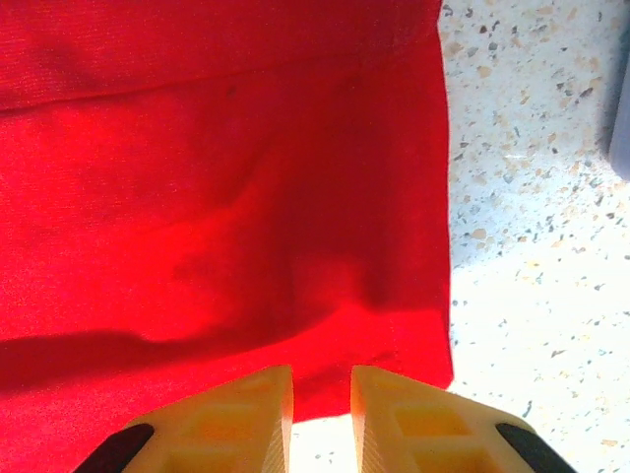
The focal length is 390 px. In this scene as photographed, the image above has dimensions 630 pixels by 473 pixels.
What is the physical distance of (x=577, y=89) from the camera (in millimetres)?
99

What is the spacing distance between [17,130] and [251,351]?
0.264 feet

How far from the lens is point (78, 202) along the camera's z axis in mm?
94

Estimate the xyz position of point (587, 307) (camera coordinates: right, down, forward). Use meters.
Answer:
(0.088, 0.022, 0.124)

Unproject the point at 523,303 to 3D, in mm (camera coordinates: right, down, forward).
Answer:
(65, 20, 120)

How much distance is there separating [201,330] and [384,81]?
83mm

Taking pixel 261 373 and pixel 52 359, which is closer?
pixel 261 373

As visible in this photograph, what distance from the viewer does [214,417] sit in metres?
0.071

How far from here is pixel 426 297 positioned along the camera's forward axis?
114mm

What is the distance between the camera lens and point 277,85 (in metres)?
0.090

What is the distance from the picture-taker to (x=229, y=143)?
93 millimetres

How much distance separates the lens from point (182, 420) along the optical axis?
6.5 centimetres

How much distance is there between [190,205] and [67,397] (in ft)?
0.226

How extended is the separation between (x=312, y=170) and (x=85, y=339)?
0.079m

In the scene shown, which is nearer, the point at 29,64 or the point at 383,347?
the point at 29,64

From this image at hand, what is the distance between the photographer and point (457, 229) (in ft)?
0.355

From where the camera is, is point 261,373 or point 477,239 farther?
point 477,239

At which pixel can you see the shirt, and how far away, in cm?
(246, 197), 9.9 cm
